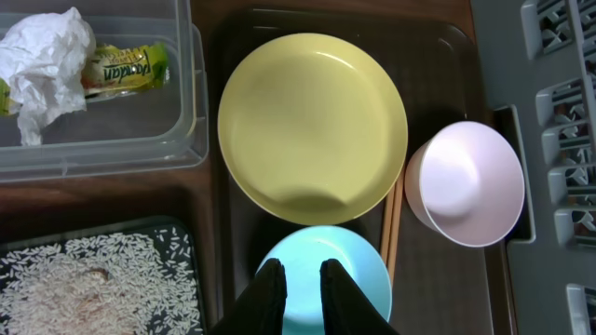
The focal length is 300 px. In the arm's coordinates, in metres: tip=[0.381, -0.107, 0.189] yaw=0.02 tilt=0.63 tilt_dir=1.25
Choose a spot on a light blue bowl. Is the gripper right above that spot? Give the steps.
Light blue bowl: at (318, 243)
Going straight down, the gripper lands at: (249, 231)
Error right in the picture: about 0.064 m
Error up in the picture: about -0.011 m
Picture right, in the arm's axes = (cos(yaw), sin(yaw)) = (cos(0.02), sin(0.02)) = (1.000, 0.020)
Picture up, in the arm's axes = (-sin(yaw), cos(yaw)) = (-0.020, 1.000)
Move = error right * picture right + error up * picture up = 0.064 * (1.000, 0.020) + (-0.011) * (-0.020, 1.000) = (0.064, -0.010) m
Target = tip + move = (0.381, -0.107) + (0.064, -0.010) = (0.445, -0.117) m
Length of the move = sqrt(0.064^2 + (-0.010)^2) = 0.065 m
Lined up (within 0.02 m)? 0.065 >= 0.02, so no
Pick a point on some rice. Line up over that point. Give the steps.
Rice: at (100, 288)
Going straight down, the gripper lands at: (249, 231)
Error right in the picture: about -0.121 m
Error up in the picture: about -0.045 m
Picture right, in the arm's axes = (cos(yaw), sin(yaw)) = (cos(0.02), sin(0.02)) = (1.000, 0.020)
Picture up, in the arm's axes = (-sin(yaw), cos(yaw)) = (-0.020, 1.000)
Move = error right * picture right + error up * picture up = -0.121 * (1.000, 0.020) + (-0.045) * (-0.020, 1.000) = (-0.120, -0.047) m
Target = tip + move = (0.381, -0.107) + (-0.120, -0.047) = (0.261, -0.154) m
Length of the move = sqrt((-0.120)^2 + (-0.047)^2) = 0.129 m
Lined up to begin with (within 0.02 m)? 0.129 >= 0.02, so no
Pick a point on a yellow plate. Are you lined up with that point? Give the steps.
Yellow plate: at (313, 125)
Going straight down, the gripper lands at: (249, 231)
Error right in the picture: about 0.059 m
Error up in the picture: about 0.105 m
Picture right, in the arm's axes = (cos(yaw), sin(yaw)) = (cos(0.02), sin(0.02)) = (1.000, 0.020)
Picture up, in the arm's axes = (-sin(yaw), cos(yaw)) = (-0.020, 1.000)
Move = error right * picture right + error up * picture up = 0.059 * (1.000, 0.020) + 0.105 * (-0.020, 1.000) = (0.057, 0.106) m
Target = tip + move = (0.381, -0.107) + (0.057, 0.106) = (0.438, -0.001) m
Length of the move = sqrt(0.057^2 + 0.106^2) = 0.120 m
Lined up (within 0.02 m)? 0.120 >= 0.02, so no
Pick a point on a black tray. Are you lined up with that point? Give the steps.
Black tray: at (423, 50)
Going straight down, the gripper lands at: (249, 231)
Error right in the picture: about 0.188 m
Error up in the picture: about 0.200 m
Picture right, in the arm's axes = (cos(yaw), sin(yaw)) = (cos(0.02), sin(0.02)) = (1.000, 0.020)
Picture up, in the arm's axes = (-sin(yaw), cos(yaw)) = (-0.020, 1.000)
Move = error right * picture right + error up * picture up = 0.188 * (1.000, 0.020) + 0.200 * (-0.020, 1.000) = (0.184, 0.204) m
Target = tip + move = (0.381, -0.107) + (0.184, 0.204) = (0.565, 0.097) m
Length of the move = sqrt(0.184^2 + 0.204^2) = 0.275 m
Lined up (within 0.02 m)? 0.275 >= 0.02, so no
